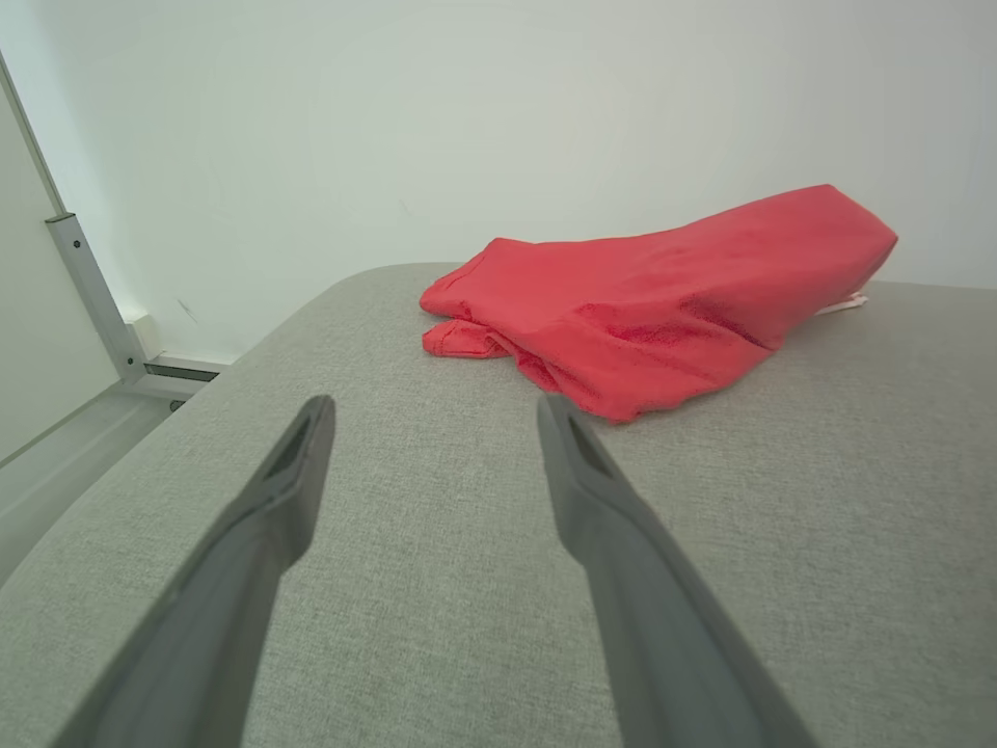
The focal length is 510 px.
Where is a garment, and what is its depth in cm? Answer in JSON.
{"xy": [635, 320], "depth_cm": 28.4}
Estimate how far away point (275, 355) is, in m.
0.42
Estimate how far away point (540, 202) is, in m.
0.65
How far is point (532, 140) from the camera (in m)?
0.61
